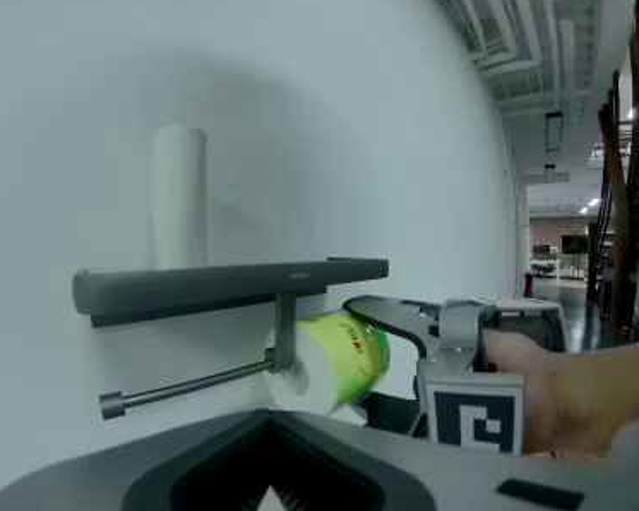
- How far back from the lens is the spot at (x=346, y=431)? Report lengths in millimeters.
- 81 mm from the camera.
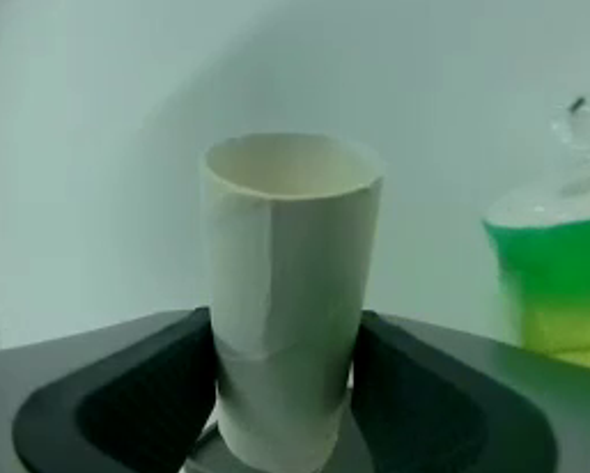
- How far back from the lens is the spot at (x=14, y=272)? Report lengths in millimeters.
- 694 mm from the camera.
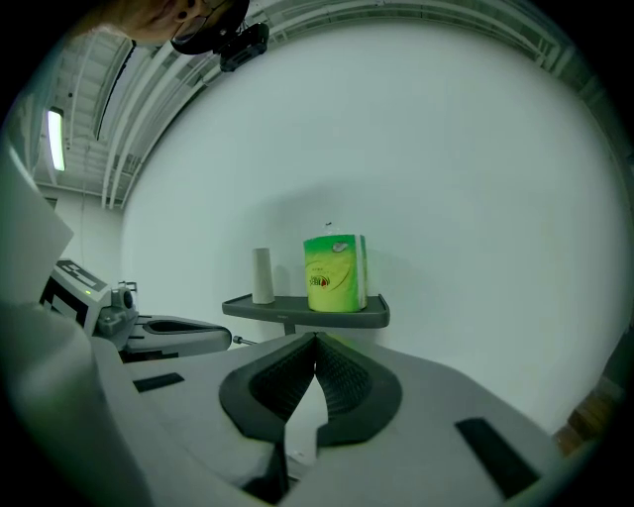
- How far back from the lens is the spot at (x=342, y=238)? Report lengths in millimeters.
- 189 mm from the camera.
